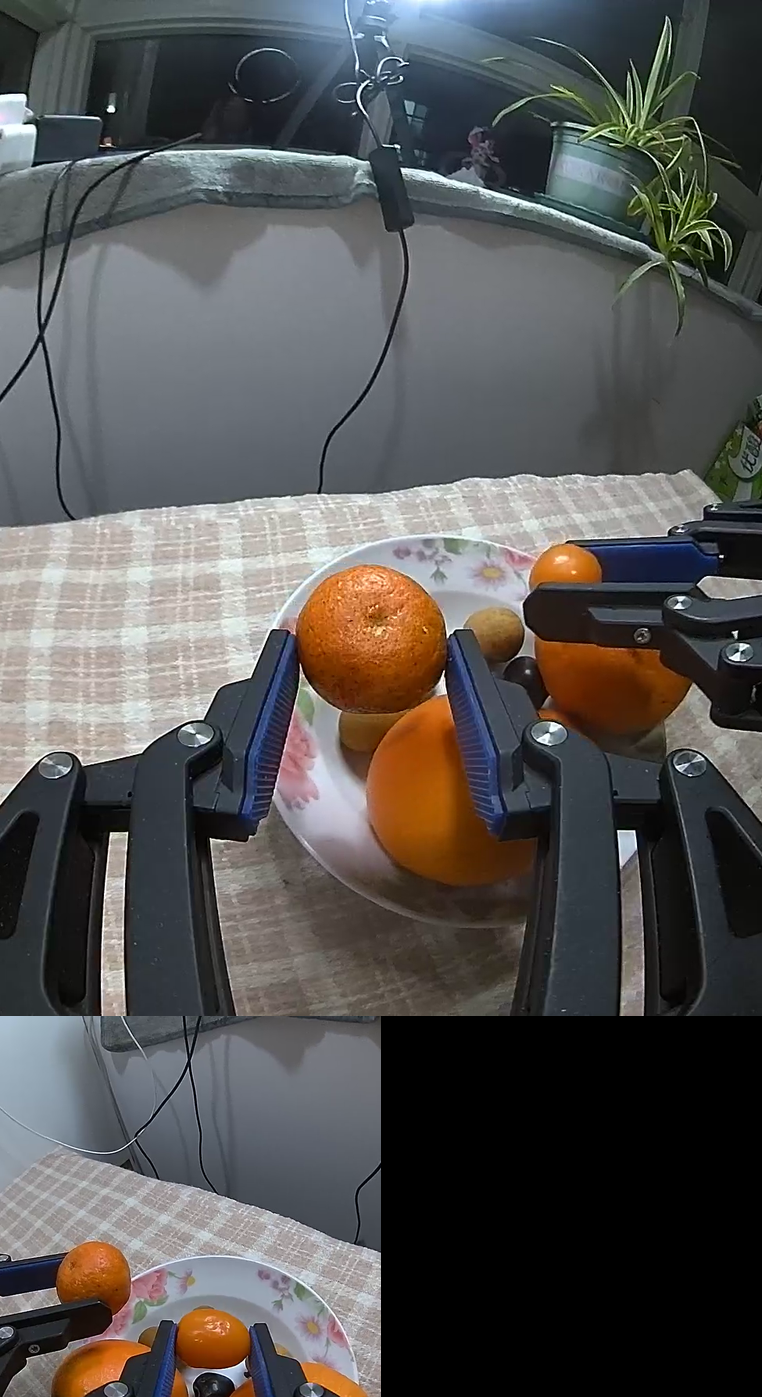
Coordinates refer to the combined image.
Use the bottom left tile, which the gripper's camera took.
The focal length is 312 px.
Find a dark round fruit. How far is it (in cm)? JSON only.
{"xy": [210, 1391], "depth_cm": 16.6}
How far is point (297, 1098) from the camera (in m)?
0.33
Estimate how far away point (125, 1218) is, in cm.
31.0
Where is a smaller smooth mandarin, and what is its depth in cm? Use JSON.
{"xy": [213, 1346], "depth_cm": 10.8}
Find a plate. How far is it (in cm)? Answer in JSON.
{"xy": [314, 1308], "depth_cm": 18.1}
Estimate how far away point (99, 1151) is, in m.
0.57
